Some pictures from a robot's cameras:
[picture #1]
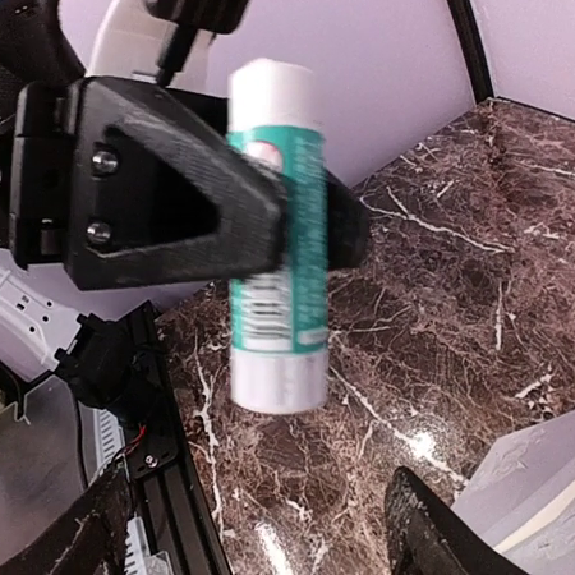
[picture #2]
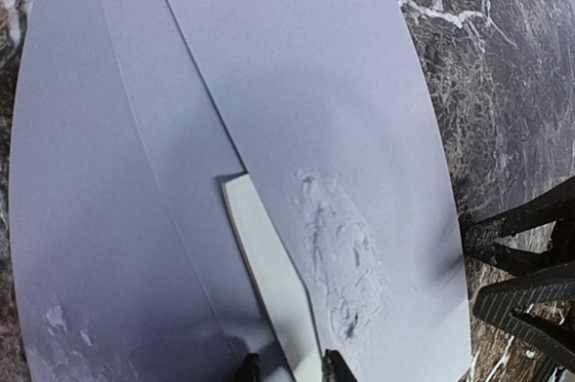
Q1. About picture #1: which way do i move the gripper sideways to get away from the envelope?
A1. left

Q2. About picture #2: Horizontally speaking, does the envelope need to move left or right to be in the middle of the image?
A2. right

